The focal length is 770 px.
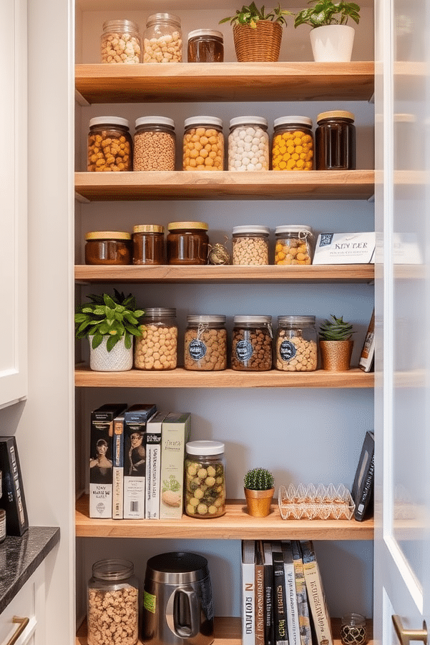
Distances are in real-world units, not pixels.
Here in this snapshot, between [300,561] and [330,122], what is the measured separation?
3.81 ft

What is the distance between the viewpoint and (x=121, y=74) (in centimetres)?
200

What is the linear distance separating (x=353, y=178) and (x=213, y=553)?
1188 millimetres

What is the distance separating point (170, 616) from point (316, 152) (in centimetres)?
129

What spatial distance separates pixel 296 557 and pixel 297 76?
4.15 feet

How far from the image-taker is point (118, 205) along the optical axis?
233 centimetres

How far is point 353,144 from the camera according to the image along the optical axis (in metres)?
2.06

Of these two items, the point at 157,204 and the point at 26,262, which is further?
the point at 157,204

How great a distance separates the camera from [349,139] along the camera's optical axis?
2046 mm

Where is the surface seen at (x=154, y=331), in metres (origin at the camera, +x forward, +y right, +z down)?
(2.06, -0.16, 0.02)

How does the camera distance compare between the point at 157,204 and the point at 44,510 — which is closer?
the point at 44,510

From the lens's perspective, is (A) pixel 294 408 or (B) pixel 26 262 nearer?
(B) pixel 26 262

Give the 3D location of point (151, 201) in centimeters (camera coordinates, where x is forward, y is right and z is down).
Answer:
(231, -19, -36)

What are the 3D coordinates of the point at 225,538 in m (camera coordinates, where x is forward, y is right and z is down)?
(2.03, 0.03, 0.57)

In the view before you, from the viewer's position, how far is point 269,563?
2.02 m

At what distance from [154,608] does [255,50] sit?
1.50 metres

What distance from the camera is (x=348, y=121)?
6.72 ft

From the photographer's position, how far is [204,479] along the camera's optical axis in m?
2.04

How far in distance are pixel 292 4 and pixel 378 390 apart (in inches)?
50.2

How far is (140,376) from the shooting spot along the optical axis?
1987 millimetres

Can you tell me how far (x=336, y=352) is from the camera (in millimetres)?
2057
